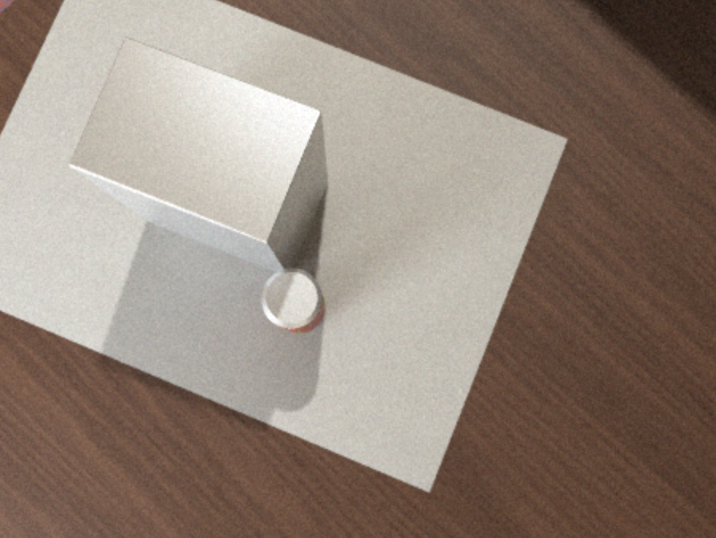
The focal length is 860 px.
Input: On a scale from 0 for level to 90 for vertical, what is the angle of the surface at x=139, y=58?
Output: 0 degrees.
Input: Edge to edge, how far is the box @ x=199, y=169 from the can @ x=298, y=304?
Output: 0.006 meters.
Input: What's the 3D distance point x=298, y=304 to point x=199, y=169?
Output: 0.167 meters.
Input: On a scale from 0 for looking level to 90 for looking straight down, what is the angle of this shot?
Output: 84 degrees.
